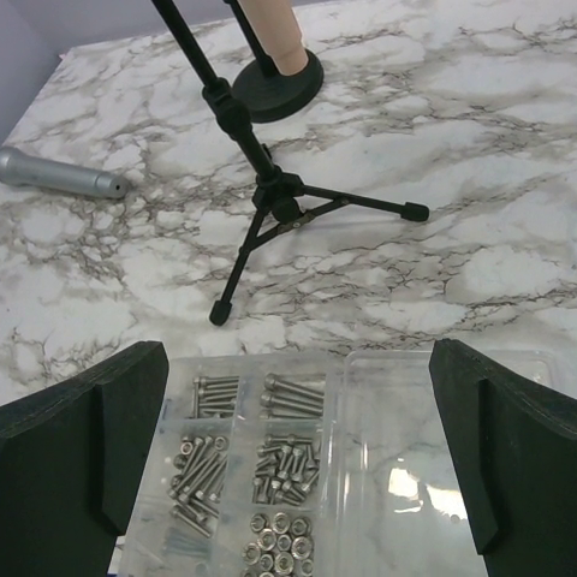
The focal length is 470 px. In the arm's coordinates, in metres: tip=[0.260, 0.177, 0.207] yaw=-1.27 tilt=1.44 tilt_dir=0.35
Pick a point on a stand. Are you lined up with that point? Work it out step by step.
Stand: at (278, 191)
Going straight down, the gripper lands at: (405, 472)
Error right in the image: about -0.067 m
Error up in the image: about 0.201 m
Image right, in the arm's axes = (cos(yaw), sin(yaw)) = (cos(-1.27), sin(-1.27)) = (0.296, -0.955)
Image up, in the arm's axes = (-sin(yaw), cos(yaw)) = (0.955, 0.296)
Move = error right * image right + error up * image up = -0.067 * (0.296, -0.955) + 0.201 * (0.955, 0.296) = (0.172, 0.123) m
Goal = tip + move = (0.260, 0.177) + (0.172, 0.123) = (0.432, 0.300) m
Length of the move = sqrt(0.172^2 + 0.123^2) = 0.211 m
Lined up (within 0.02 m)? 0.211 >= 0.02, so no
